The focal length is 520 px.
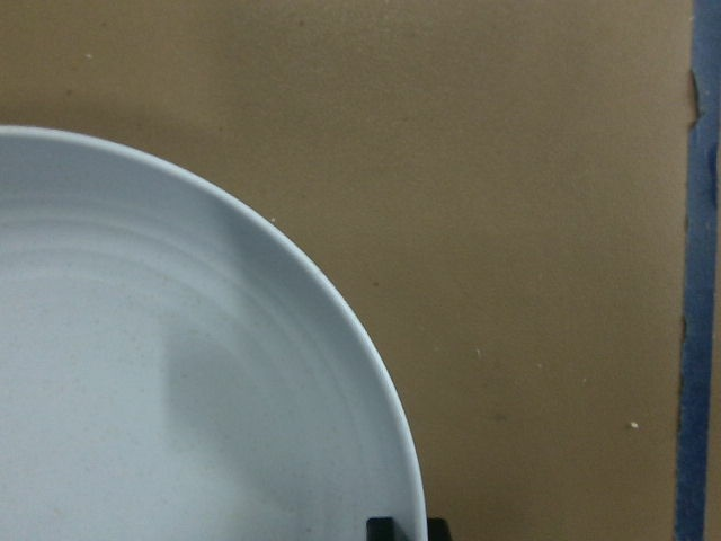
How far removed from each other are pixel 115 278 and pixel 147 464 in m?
0.059

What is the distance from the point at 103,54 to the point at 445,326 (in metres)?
0.137

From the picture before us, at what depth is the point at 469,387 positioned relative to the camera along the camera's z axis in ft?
0.544

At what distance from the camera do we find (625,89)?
0.162 meters

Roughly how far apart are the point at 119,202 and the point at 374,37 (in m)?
0.091

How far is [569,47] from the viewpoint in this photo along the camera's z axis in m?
0.162

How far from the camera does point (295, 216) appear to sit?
164 mm

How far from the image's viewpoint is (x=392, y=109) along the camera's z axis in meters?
0.162

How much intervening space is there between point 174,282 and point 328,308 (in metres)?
0.050

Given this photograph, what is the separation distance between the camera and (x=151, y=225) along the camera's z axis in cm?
15.1

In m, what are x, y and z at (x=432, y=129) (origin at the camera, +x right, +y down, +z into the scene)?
(0.022, -0.044, 0.163)

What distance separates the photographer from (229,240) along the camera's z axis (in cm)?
14.9

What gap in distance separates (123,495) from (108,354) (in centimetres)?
4.5

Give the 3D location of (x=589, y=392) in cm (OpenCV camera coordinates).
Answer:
(7.3, 4.0, 16.6)

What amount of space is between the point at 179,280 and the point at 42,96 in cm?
7.3

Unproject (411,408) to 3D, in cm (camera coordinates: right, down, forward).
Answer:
(1.6, 4.5, 16.6)

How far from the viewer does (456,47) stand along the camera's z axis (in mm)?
162

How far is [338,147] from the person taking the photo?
6.41 inches
